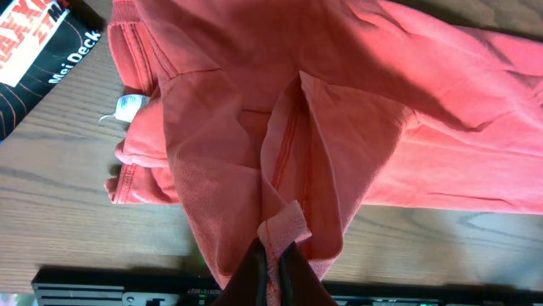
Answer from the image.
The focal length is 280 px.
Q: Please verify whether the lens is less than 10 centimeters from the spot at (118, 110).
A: No
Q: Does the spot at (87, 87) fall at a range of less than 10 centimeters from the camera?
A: No
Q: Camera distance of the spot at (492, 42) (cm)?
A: 24.5 centimeters
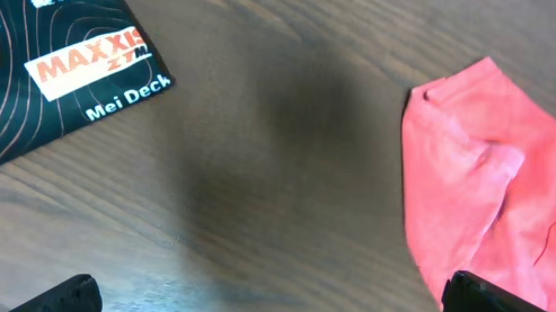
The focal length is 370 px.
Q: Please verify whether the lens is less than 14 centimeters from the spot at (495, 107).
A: No
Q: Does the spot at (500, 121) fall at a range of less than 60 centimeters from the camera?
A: Yes
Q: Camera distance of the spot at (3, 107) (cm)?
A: 20.6 centimeters
